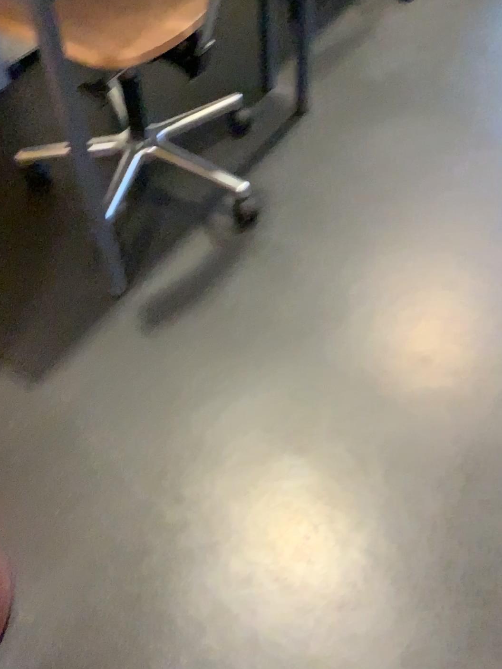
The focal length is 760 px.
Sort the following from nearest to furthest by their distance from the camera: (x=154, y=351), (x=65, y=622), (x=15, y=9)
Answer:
(x=65, y=622)
(x=154, y=351)
(x=15, y=9)

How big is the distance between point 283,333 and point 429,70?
1.03 m

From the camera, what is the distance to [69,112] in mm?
2041

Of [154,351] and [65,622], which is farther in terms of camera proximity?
[154,351]

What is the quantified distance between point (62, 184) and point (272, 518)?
3.41 feet

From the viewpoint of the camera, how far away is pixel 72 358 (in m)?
1.55

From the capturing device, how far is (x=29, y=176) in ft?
6.29

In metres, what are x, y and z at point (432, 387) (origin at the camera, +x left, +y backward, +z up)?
(-0.35, -1.47, -0.10)

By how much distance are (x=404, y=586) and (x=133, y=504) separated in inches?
18.8

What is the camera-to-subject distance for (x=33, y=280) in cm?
169

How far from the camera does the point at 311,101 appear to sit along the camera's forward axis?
2.06m

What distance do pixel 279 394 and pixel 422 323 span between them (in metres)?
0.34

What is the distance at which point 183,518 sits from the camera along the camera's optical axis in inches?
52.3

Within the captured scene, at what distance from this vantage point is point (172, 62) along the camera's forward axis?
81.3 inches

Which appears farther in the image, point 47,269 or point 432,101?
point 432,101

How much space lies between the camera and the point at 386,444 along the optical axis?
140cm

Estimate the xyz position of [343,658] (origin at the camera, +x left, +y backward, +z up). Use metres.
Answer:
(-0.14, -1.18, -0.49)

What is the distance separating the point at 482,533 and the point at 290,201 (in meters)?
0.89

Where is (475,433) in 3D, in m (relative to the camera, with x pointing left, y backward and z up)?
(-0.41, -1.40, -0.18)

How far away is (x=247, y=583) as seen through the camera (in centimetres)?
125

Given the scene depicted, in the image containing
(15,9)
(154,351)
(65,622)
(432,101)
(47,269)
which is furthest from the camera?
(432,101)

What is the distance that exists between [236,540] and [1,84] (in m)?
1.48

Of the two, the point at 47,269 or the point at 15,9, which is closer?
the point at 47,269
